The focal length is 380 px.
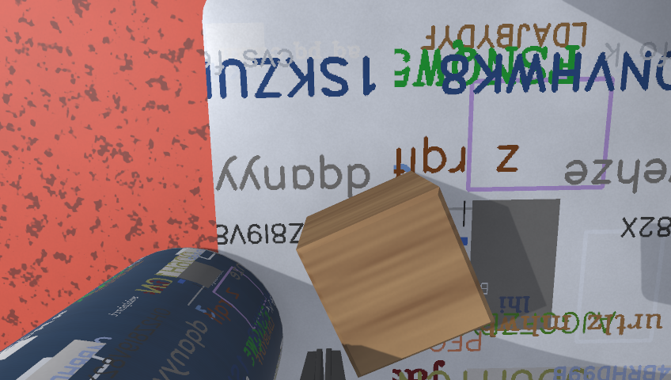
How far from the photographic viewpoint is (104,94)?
0.143 meters

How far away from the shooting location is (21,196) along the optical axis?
14.9 cm

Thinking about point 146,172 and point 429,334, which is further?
point 146,172

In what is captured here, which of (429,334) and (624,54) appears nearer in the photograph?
(429,334)

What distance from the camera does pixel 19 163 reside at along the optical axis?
0.147 m

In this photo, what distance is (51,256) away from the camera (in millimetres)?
153

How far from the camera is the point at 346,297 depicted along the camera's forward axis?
0.109m

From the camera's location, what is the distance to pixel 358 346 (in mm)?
112

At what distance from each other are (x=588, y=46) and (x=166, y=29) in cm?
15.4

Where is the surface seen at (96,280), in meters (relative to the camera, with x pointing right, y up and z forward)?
(-0.097, -0.037, 0.155)

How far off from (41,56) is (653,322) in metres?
0.261

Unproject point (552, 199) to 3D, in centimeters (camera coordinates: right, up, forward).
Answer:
(8.5, -0.4, 14.9)

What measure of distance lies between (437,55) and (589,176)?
0.075 meters

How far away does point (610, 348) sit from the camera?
0.522ft

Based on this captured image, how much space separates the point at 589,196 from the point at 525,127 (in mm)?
38

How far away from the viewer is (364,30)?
0.139m

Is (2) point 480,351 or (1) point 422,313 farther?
(2) point 480,351
